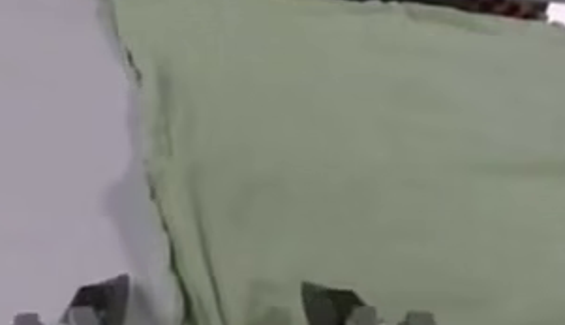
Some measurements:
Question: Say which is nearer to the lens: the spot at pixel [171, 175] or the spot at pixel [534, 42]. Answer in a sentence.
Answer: Between the spot at pixel [534, 42] and the spot at pixel [171, 175], the nearer to the camera turns out to be the spot at pixel [171, 175].

